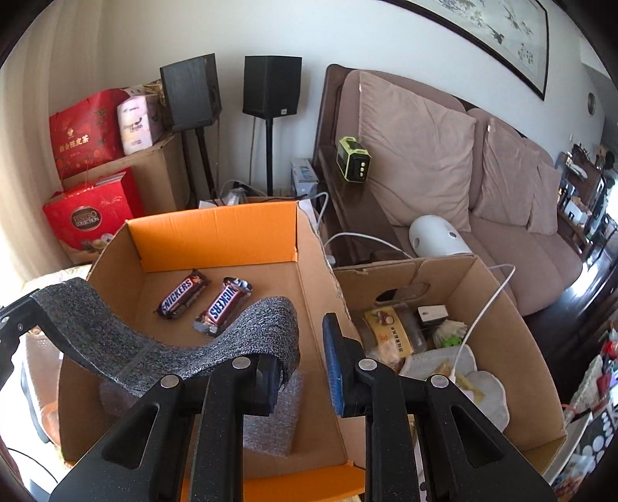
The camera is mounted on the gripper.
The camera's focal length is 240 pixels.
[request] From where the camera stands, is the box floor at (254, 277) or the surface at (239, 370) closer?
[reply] The surface at (239, 370)
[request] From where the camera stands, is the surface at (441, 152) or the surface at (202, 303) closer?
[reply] The surface at (202, 303)
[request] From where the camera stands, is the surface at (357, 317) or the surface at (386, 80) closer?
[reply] The surface at (357, 317)
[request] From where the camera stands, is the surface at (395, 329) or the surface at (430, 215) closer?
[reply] The surface at (395, 329)
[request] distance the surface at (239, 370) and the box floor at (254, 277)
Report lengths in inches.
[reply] 9.7 in
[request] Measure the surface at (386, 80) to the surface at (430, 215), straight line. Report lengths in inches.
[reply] 19.5 in
